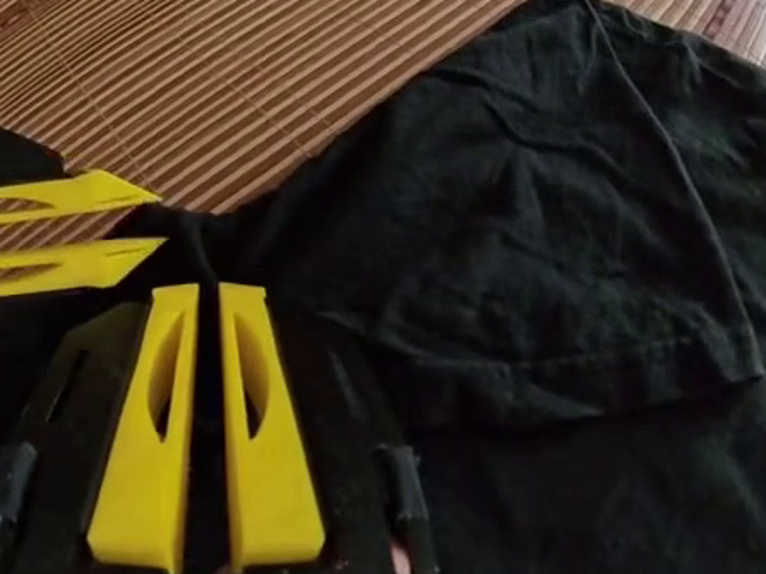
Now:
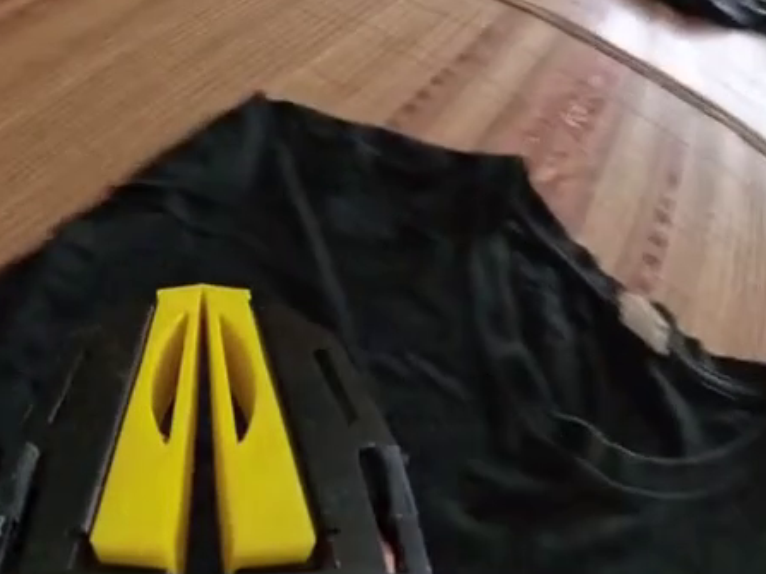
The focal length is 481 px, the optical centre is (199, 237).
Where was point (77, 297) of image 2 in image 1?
[411, 202]
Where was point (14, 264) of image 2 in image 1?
[303, 158]
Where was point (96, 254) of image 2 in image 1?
[425, 148]
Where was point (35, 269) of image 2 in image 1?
[341, 165]
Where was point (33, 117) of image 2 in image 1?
out of view
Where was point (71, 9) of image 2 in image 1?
out of view
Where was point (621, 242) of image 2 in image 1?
out of view
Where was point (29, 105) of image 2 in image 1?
out of view
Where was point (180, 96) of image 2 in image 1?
out of view
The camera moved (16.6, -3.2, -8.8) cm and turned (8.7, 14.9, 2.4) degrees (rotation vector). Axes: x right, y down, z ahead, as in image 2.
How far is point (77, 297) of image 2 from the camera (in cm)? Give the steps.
In image 1: (411, 202)
Lens distortion: too large to triangulate
Depth ~ 41.6 cm
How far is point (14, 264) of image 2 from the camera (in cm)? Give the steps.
In image 1: (303, 158)
Lens distortion: too large to triangulate
Depth ~ 45.8 cm
